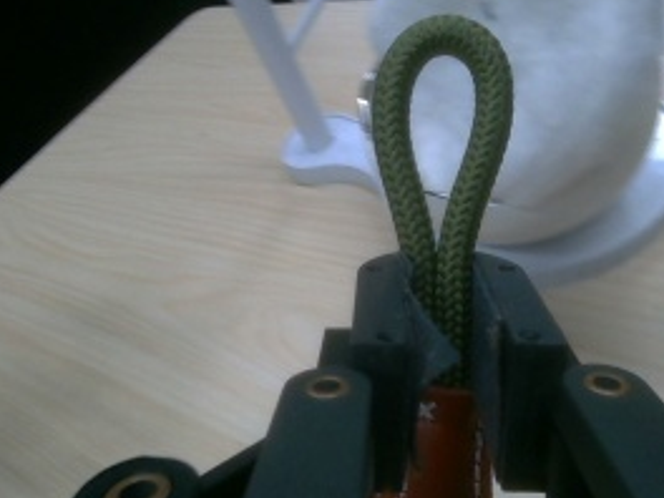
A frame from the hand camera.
| range the white stand near (275, 74) to the point at (61, 270) (m) | 0.219 |
| camera-to-orange tag near (438, 456) distance (m) | 0.089 |
| sensor-to-white stand near (275, 74) distance (m) | 0.341 |
